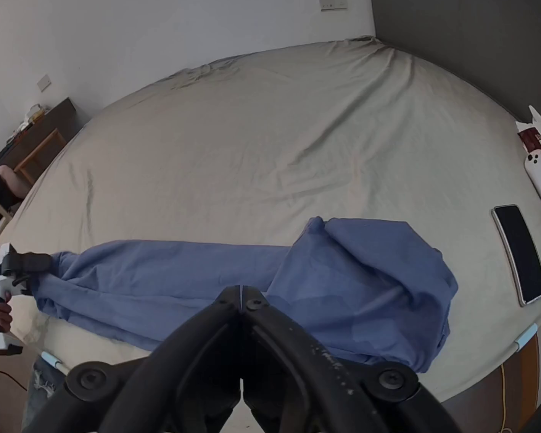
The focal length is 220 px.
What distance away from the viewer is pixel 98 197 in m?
0.40

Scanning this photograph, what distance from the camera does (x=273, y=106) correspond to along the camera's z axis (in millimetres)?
500

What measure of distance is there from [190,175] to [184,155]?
79 millimetres

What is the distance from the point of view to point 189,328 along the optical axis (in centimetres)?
6.8

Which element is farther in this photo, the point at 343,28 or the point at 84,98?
the point at 84,98

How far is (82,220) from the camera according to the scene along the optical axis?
363 mm

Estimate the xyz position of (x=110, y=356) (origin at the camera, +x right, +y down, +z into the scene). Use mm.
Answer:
(-197, 190, 189)

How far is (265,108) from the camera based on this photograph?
0.50 meters

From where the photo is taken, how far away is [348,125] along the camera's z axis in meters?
0.39

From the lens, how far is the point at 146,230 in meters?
0.31

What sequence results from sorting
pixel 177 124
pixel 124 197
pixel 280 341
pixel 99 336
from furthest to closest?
pixel 177 124, pixel 124 197, pixel 99 336, pixel 280 341

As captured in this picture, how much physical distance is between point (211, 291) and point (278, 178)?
0.20 meters

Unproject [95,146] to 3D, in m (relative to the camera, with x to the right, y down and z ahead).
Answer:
(-0.692, -0.265, 0.636)

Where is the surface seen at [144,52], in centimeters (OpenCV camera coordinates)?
(-76.9, -101.5, 92.4)

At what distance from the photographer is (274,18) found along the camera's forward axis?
35.02 inches

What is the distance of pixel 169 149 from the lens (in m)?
0.47

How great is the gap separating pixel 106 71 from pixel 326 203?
1.65 m

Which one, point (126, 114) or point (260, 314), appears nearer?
point (260, 314)

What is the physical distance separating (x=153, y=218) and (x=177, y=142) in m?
0.24

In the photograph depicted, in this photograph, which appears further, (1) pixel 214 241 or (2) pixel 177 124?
(2) pixel 177 124

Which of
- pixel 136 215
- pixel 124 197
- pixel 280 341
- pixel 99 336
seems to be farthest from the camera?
pixel 124 197

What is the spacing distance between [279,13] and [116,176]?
1.23m

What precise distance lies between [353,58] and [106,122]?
4.001 feet
